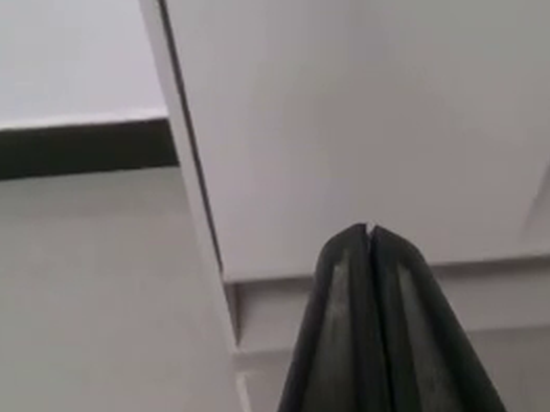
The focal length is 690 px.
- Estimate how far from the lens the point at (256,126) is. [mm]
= 376
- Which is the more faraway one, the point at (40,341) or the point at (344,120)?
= point at (40,341)
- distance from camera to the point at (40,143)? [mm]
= 673
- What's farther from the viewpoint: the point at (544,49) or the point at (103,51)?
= point at (103,51)
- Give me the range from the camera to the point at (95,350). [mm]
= 584
